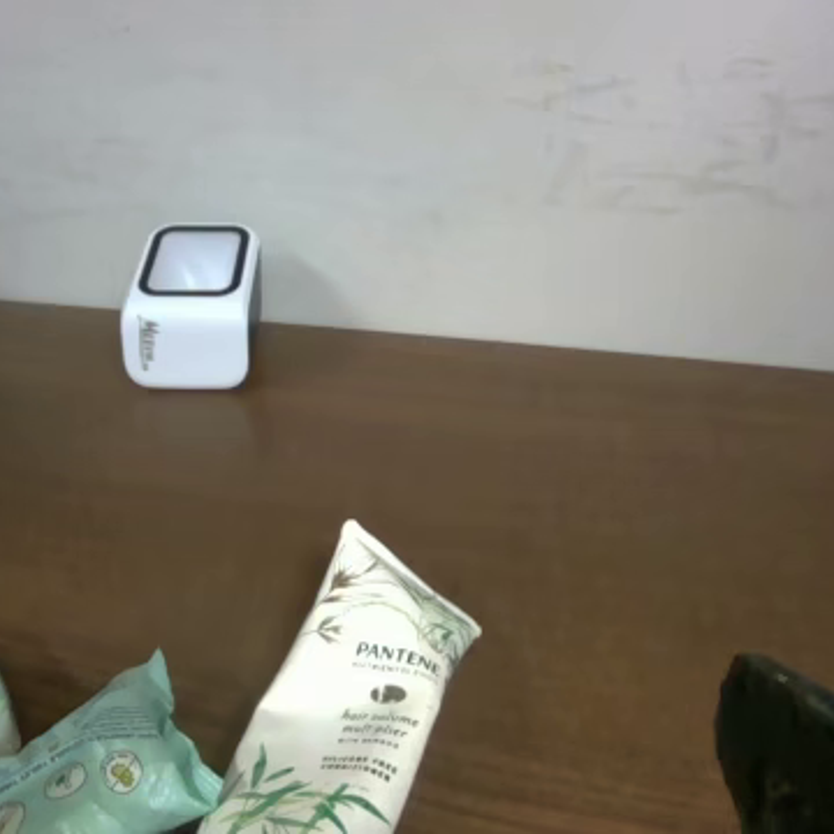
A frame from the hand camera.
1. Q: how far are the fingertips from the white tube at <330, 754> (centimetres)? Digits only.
16.5
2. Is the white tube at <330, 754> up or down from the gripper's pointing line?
down
